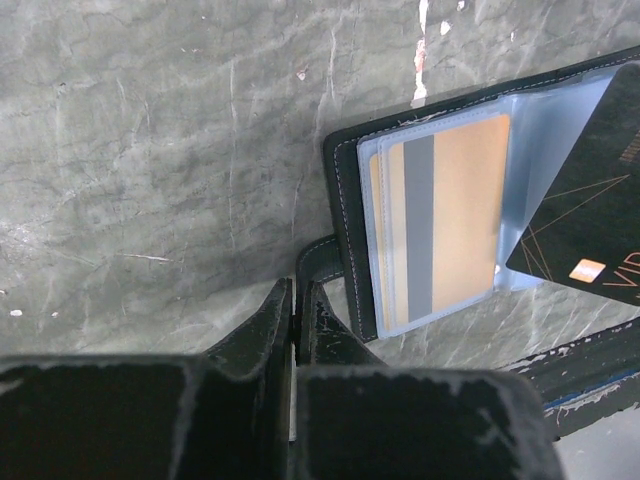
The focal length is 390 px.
Question: How far away from the viewer does the surface at (x=502, y=148) sit? (Unit: mm) Tell me briefly.
Answer: 154 mm from the camera.

Question: Give me the depth of the surface at (x=473, y=49). (Unit: mm) Tell me briefly.
Answer: 143 mm.

Question: Estimate how far the surface at (x=473, y=49) lies from the surface at (x=613, y=353) in the physical scene. (Unit: mm) Tell me briefly.
Answer: I'd say 273 mm.

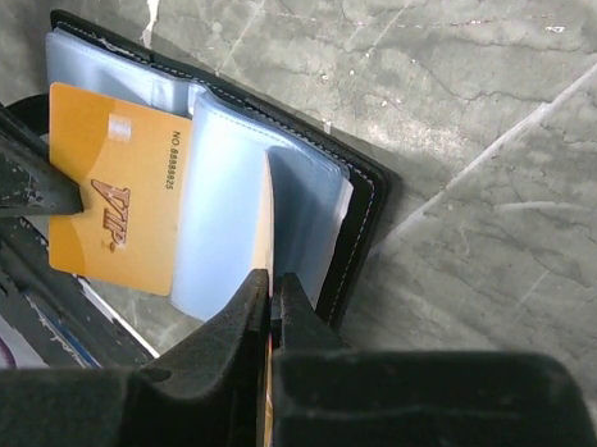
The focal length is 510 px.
Question: How far away from the viewer does the surface at (x=63, y=255) sit? (Unit: mm) Tell me briefly.
Answer: 213 mm from the camera.

Question: Give me the depth of the surface at (x=98, y=413). (Unit: mm) Tell me briefly.
Answer: 32 mm.

Question: Estimate how far the surface at (x=589, y=390) lies from the surface at (x=98, y=413) in the physical scene. (Unit: mm) Tell me briefly.
Answer: I'd say 136 mm.

